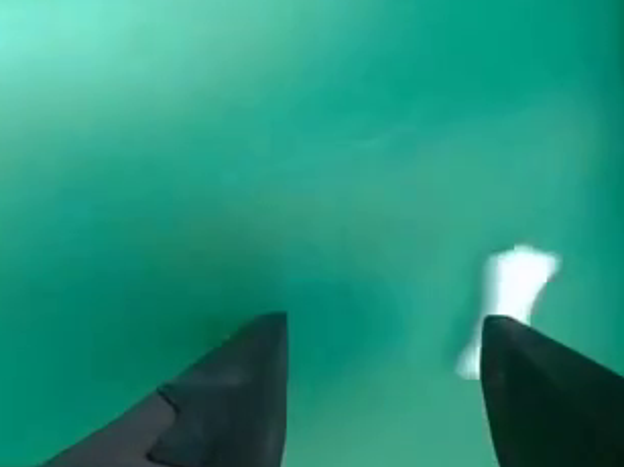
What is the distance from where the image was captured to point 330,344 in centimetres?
11.6

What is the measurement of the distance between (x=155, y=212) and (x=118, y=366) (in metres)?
0.025

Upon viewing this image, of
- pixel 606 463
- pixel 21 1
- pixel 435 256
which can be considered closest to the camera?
pixel 606 463

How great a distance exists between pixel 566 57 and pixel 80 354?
0.104 m

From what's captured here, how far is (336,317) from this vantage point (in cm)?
11.6

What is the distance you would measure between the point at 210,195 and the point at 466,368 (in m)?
0.059

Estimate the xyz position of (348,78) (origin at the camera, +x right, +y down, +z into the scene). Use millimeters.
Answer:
(6, -27, 114)

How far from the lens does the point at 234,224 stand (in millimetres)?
109

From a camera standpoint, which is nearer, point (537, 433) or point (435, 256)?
point (537, 433)

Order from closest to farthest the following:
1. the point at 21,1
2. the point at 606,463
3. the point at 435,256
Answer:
the point at 606,463 → the point at 21,1 → the point at 435,256

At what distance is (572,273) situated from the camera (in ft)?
0.433

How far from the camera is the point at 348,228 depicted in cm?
11.6

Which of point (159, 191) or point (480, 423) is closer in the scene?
point (159, 191)

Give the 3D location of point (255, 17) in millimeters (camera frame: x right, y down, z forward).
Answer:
(-9, -36, 108)

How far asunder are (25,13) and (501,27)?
0.082m

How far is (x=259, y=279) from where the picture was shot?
11.1 centimetres

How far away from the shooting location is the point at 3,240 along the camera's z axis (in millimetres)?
98

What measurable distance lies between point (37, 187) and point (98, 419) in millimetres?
37

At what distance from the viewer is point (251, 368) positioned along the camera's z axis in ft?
0.274

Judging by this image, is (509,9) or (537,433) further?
(509,9)

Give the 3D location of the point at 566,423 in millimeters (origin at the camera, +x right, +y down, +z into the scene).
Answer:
(29, 22, 76)

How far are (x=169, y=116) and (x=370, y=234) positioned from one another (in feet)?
0.131

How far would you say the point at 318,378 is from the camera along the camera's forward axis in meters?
0.116
